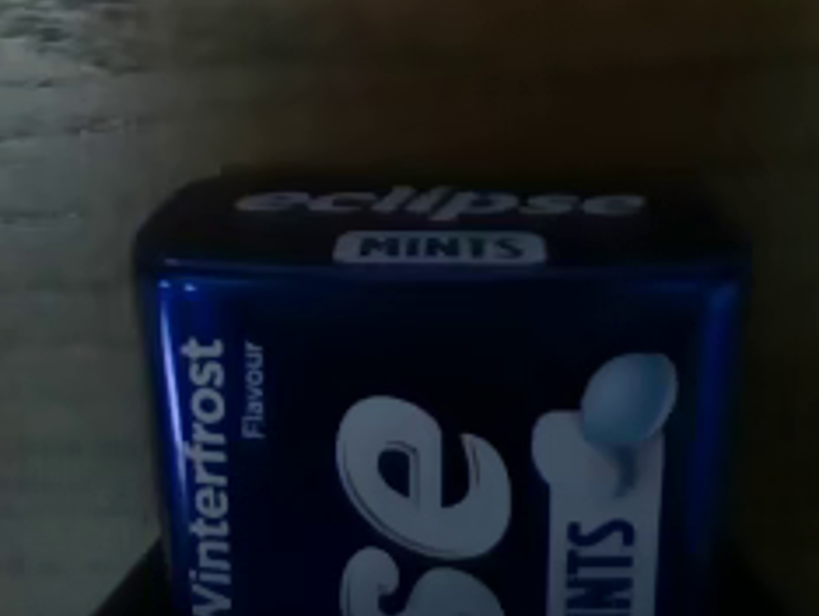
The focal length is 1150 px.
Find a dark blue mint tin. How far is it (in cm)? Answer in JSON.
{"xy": [442, 470], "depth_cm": 6.6}
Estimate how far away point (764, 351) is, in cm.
9.1
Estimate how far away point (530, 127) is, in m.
0.086
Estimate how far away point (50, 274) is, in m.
0.089
